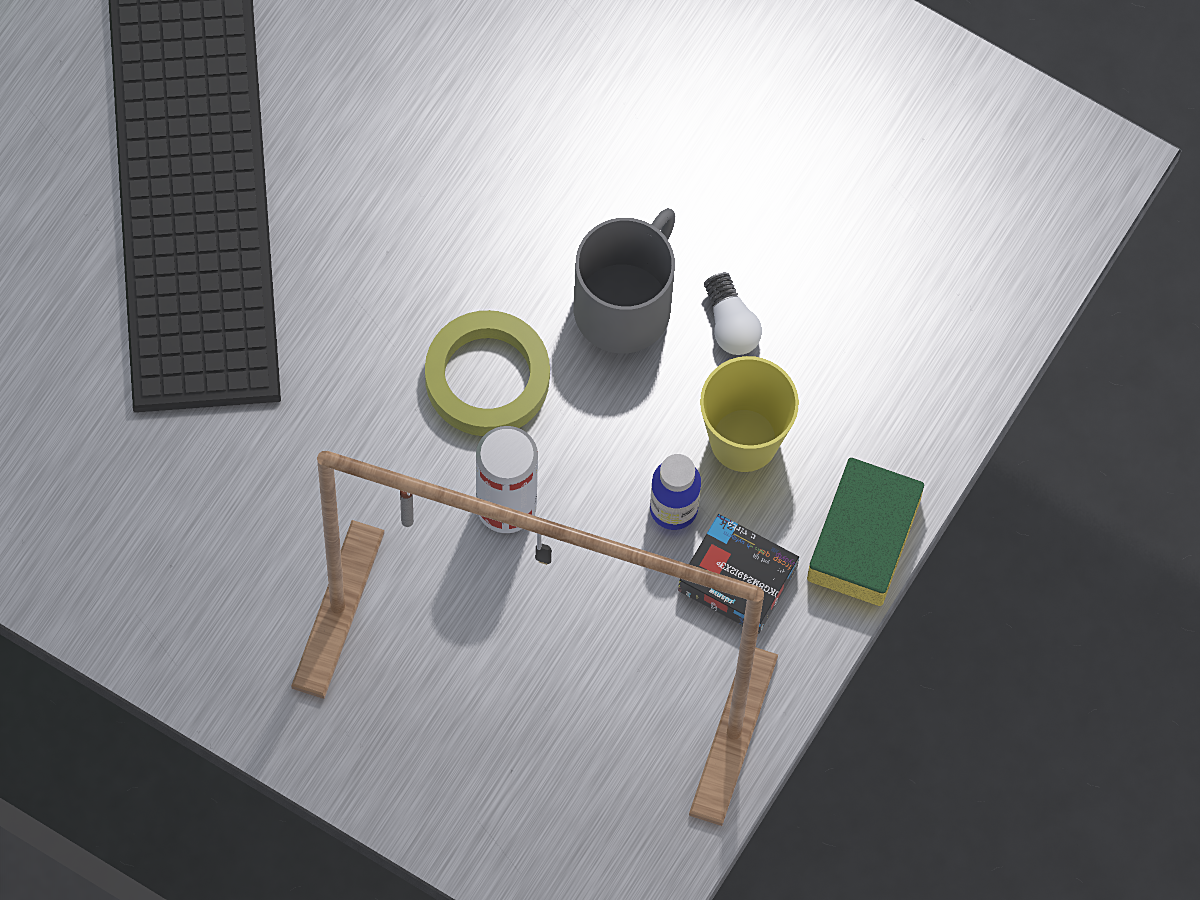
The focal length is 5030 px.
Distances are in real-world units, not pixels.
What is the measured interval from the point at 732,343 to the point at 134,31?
24.28 inches

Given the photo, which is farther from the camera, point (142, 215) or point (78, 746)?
point (78, 746)

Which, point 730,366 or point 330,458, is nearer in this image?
point 330,458

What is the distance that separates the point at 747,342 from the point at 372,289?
33.9 centimetres

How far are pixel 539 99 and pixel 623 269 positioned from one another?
18.3 centimetres

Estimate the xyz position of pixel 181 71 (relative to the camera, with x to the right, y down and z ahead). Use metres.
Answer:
(-0.376, -0.340, 4.522)

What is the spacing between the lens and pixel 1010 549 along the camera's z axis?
522.0 centimetres

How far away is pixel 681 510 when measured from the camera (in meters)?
4.35

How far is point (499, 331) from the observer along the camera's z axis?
174.72 inches

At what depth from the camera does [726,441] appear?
4328mm

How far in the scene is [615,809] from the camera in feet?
14.14

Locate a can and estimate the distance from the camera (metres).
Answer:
[507,473], 4.271 metres

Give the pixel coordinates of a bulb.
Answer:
(732,316)

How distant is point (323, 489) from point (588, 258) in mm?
473

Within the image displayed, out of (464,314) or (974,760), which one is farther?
(974,760)

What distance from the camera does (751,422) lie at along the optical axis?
443.0cm

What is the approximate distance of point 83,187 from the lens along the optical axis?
449.9 centimetres

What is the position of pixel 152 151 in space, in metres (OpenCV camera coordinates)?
(-0.400, -0.267, 4.494)

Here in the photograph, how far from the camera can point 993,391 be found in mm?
4450
